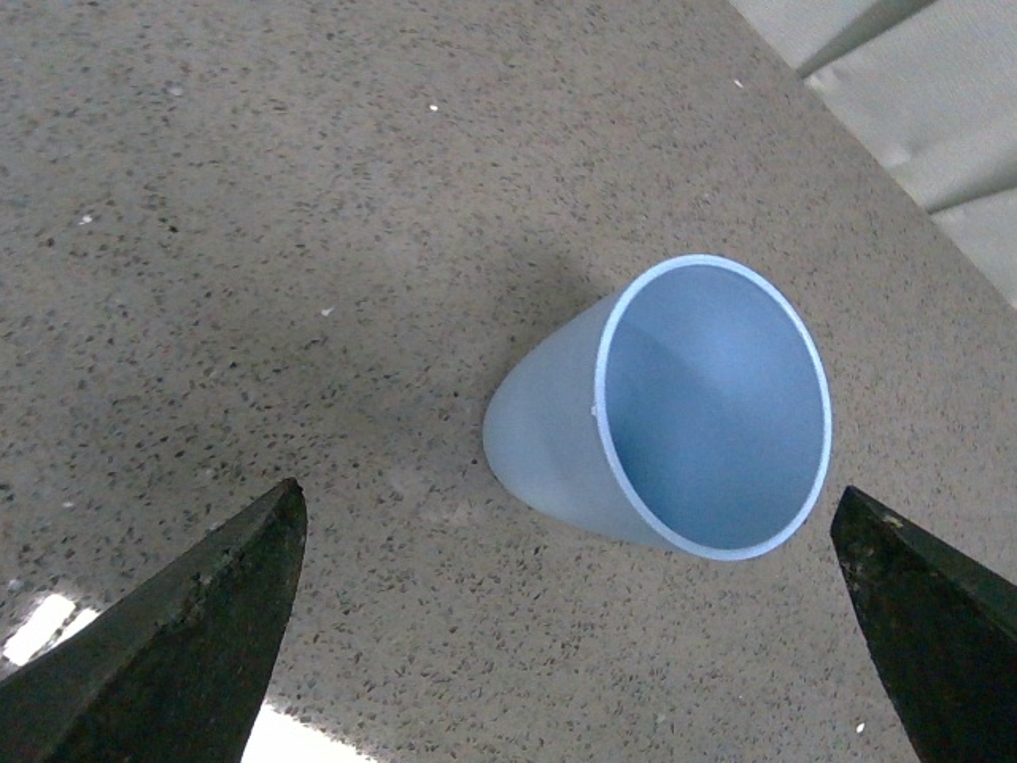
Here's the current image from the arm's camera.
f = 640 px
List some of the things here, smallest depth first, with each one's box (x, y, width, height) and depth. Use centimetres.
light blue cup: [483, 254, 350, 306]; 21.9 cm
white curtain: [733, 0, 284, 307]; 34.1 cm

